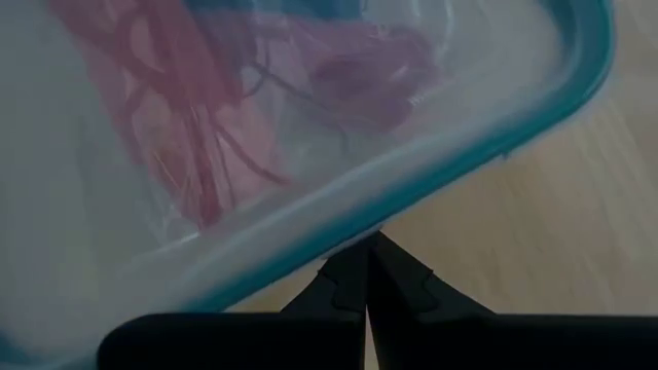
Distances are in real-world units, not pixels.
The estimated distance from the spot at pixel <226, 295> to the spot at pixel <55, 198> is 4.0 inches.
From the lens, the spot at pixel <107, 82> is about 7.0 inches away.
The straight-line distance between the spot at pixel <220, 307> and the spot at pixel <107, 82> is 5.2 inches.
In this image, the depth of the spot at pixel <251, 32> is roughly 7.0 inches.
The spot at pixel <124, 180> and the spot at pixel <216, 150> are 1.9 inches apart.
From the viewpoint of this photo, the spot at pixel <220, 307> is 6.1 inches away.
